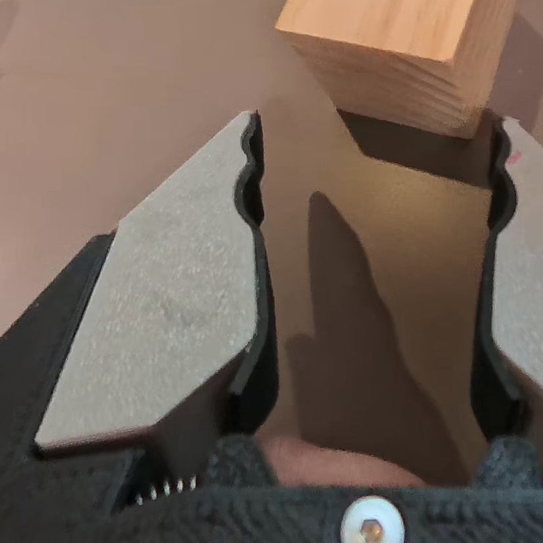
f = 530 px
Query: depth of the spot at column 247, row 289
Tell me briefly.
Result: Maybe 8.5 cm.
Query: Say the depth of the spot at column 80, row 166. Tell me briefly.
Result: 22.4 cm, roughly.
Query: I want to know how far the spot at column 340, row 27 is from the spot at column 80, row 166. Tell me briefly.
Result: Around 13.5 cm, point to point.
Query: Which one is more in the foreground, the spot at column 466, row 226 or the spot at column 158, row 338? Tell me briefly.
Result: Should be the spot at column 158, row 338.
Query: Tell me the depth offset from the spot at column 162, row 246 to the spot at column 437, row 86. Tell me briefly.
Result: The gap is 3.0 cm.
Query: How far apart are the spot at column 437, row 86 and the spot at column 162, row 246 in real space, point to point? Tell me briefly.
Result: The distance is about 7.9 cm.
